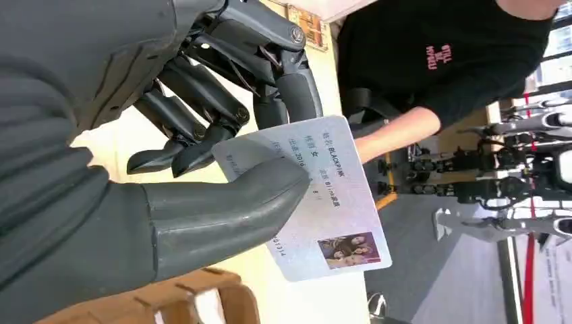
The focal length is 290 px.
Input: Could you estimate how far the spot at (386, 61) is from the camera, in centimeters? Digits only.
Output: 69.3
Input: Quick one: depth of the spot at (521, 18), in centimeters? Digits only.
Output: 55.9
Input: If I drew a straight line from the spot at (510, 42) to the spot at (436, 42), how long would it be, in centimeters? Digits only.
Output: 13.1
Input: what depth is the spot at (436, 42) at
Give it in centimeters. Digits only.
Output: 62.4
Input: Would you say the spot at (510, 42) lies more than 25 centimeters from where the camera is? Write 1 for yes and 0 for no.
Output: 1
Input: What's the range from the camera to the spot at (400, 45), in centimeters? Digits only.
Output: 66.9
